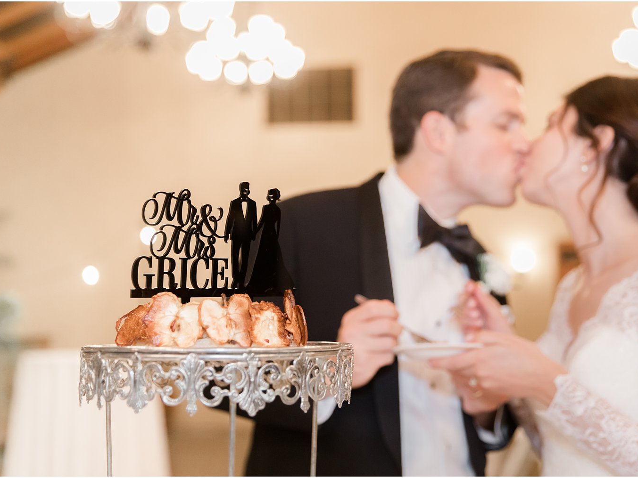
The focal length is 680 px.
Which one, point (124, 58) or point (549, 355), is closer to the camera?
point (549, 355)

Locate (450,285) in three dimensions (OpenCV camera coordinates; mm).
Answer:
(523, 184, 2709)

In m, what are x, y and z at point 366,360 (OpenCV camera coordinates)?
(0.15, 0.38, 2.11)

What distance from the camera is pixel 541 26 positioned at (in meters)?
6.47

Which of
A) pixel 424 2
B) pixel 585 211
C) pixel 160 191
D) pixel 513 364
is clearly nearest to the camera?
pixel 160 191

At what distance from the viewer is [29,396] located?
2.27 m

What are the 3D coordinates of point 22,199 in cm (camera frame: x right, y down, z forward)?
(-295, -39, 678)

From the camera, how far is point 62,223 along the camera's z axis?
693cm

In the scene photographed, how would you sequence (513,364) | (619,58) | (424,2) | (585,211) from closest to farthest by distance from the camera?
(513,364), (585,211), (619,58), (424,2)

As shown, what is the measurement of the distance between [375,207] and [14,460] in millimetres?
1501

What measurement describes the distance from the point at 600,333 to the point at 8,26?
6.69 m

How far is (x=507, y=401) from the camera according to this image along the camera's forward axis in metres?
2.57

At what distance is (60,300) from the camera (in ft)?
21.7

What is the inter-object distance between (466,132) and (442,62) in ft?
0.97

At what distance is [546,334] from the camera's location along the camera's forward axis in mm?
2680

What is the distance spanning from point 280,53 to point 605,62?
117 inches

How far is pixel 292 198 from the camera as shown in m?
2.51

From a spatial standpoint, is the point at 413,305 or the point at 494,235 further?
the point at 494,235

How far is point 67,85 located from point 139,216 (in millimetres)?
2232

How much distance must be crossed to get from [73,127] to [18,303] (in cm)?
201

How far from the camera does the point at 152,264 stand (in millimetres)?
1302

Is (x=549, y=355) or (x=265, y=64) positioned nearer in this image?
(x=549, y=355)

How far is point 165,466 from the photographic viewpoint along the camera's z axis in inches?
95.1
